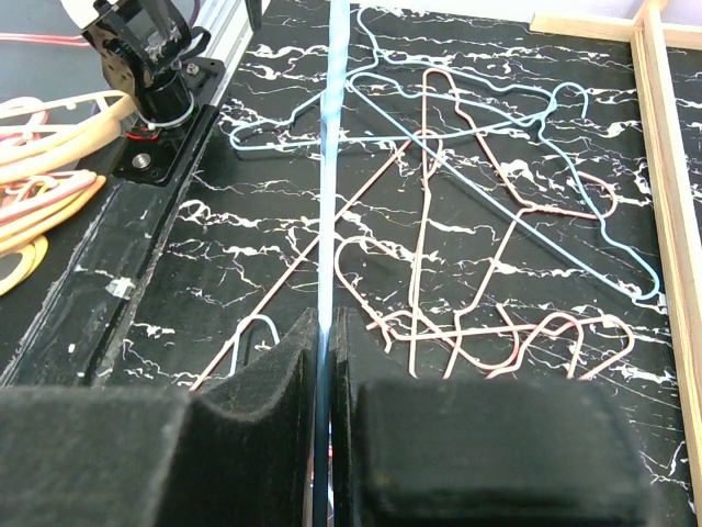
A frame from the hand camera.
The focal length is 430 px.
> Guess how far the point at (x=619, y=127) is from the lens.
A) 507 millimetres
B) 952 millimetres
A)
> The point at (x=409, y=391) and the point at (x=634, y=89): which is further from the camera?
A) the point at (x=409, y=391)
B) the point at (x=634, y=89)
B)
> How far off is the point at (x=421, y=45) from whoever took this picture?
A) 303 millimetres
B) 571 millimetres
B)
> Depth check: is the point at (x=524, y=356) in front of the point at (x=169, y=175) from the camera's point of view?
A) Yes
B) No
A)
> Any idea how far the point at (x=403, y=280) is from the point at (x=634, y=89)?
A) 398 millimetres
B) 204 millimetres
A)
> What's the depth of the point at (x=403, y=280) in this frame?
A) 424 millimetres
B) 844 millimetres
A)
